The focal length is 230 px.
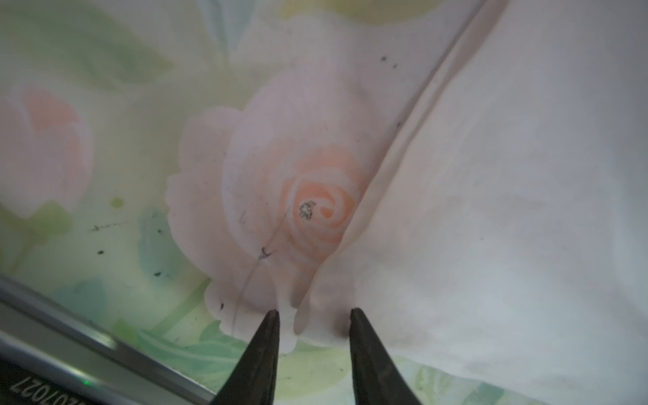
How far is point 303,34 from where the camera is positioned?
7.3 cm

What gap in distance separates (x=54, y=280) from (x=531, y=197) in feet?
0.617

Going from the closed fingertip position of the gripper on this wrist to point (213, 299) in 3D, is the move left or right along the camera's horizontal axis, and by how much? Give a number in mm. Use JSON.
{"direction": "left", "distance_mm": 43}

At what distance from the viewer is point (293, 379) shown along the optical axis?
114 mm

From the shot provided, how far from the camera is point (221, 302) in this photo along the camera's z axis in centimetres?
9.8

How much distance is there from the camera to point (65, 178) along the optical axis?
78 mm

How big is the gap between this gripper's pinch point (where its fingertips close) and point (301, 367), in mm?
34

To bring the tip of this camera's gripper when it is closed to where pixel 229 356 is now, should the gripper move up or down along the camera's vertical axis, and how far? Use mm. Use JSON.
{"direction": "down", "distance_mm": 20}

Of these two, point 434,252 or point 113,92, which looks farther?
point 434,252

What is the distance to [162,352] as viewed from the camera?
10.2 cm

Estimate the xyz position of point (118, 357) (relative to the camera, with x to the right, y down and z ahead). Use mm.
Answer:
(-87, 67, 100)

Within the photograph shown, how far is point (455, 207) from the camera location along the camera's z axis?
90 millimetres

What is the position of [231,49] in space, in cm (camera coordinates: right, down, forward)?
(-2.7, -4.3, 7.2)

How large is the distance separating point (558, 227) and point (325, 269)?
0.312 feet

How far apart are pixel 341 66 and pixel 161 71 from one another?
0.058 metres

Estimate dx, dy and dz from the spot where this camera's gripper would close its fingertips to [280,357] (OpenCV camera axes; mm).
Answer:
(-16, 22, 15)

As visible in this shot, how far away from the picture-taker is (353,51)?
0.246ft

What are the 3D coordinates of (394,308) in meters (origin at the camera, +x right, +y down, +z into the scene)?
(0.035, 0.047, 0.101)

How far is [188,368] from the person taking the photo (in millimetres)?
106

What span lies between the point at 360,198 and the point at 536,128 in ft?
0.222

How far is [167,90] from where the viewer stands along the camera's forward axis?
0.242ft

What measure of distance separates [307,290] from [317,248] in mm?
20

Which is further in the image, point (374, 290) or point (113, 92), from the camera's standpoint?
point (374, 290)

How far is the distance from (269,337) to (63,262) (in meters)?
0.083
